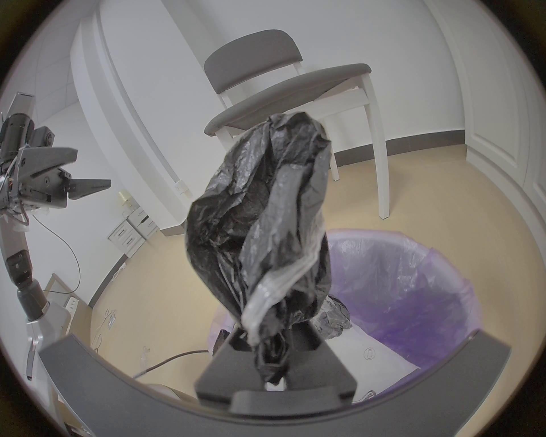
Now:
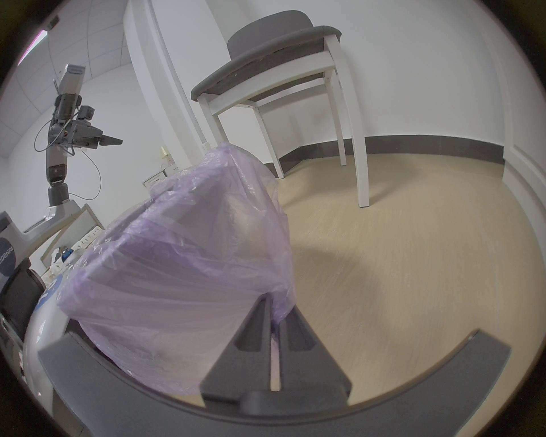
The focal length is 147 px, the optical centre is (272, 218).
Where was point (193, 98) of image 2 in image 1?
[208, 132]
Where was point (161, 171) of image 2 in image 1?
[124, 219]
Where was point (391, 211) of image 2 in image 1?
[407, 215]
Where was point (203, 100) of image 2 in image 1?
[225, 135]
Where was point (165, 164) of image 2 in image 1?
[127, 211]
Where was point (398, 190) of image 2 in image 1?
[400, 195]
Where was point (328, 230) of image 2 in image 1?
hidden
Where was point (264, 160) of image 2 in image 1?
hidden
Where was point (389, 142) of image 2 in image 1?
[368, 150]
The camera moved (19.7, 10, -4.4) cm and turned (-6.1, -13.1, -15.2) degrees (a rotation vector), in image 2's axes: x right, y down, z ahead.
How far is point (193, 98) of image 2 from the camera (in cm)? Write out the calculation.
In image 1: (208, 132)
Lens distortion: too large to triangulate
Depth ≈ 29.2 cm
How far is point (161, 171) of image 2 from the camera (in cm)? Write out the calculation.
In image 1: (124, 219)
Lens distortion: too large to triangulate
Depth ≈ 202.2 cm
